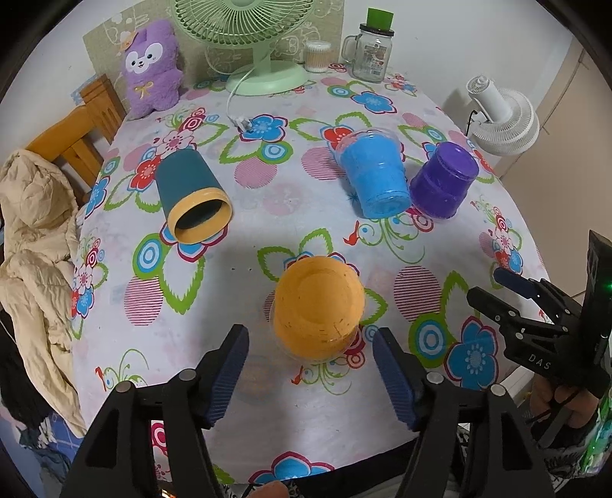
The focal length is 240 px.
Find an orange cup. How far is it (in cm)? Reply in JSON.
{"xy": [319, 300], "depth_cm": 13.4}
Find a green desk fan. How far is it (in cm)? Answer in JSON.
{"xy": [262, 78], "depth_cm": 34.3}
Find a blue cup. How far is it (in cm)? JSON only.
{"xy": [368, 154], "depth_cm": 21.1}
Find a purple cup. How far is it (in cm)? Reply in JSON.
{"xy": [438, 189], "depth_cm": 21.6}
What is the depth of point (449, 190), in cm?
20.9
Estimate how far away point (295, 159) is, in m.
0.28
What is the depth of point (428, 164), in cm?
21.6
